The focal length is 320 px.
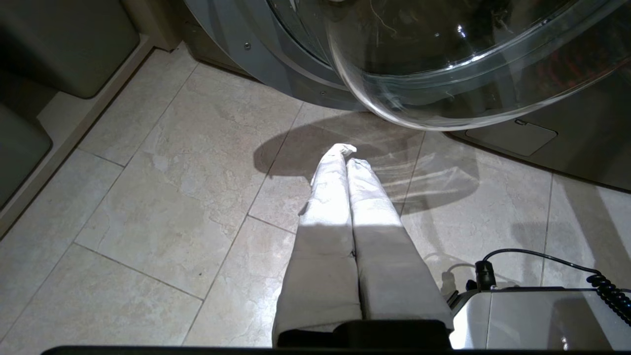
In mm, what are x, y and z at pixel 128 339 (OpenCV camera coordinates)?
(-380, 320, 650)

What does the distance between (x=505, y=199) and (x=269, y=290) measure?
1.964ft

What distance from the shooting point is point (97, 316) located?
0.660m

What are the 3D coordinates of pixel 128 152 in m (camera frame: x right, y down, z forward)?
(-0.471, -0.079, 0.807)

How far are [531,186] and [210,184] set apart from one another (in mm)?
792

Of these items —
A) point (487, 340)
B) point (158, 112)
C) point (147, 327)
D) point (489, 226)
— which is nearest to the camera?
point (487, 340)

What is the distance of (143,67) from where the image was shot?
91.0 centimetres

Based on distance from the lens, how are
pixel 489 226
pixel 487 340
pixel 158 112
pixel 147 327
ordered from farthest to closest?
1. pixel 158 112
2. pixel 489 226
3. pixel 147 327
4. pixel 487 340

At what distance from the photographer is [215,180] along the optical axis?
2.559ft

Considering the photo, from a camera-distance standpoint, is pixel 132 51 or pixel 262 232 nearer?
pixel 262 232

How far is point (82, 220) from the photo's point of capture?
0.740 metres

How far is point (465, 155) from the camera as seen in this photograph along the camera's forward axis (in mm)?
821

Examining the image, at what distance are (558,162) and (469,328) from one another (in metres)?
0.552

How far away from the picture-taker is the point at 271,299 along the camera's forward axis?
0.681 m

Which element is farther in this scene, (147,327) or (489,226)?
(489,226)

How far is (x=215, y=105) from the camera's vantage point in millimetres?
866

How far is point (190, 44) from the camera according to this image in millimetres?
869

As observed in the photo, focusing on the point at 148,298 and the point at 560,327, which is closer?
the point at 560,327

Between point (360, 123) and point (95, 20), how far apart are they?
0.675 meters

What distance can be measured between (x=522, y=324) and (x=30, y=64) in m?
1.084

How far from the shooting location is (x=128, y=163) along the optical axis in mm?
793

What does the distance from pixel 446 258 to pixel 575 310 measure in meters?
0.283

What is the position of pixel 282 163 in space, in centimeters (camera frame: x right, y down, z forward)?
(-8.2, -4.9, 80.2)
